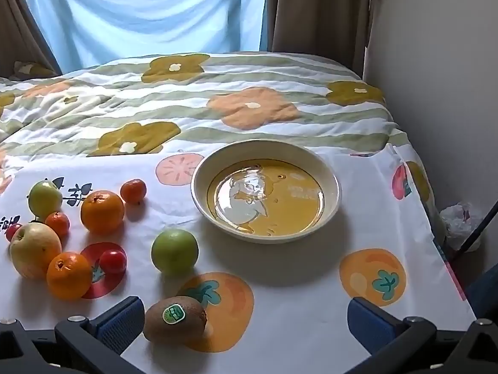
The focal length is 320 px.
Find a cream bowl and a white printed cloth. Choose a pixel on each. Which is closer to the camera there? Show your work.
Cream bowl: pixel (329, 184), depth ~ 43.3 cm
White printed cloth: pixel (282, 338), depth ~ 31.2 cm
Compare the depths: 31.2 < 43.3
Closer: white printed cloth
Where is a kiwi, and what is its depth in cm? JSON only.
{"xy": [176, 318], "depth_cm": 29.0}
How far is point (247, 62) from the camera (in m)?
1.195
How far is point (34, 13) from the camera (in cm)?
118.9
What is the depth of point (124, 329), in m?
0.110
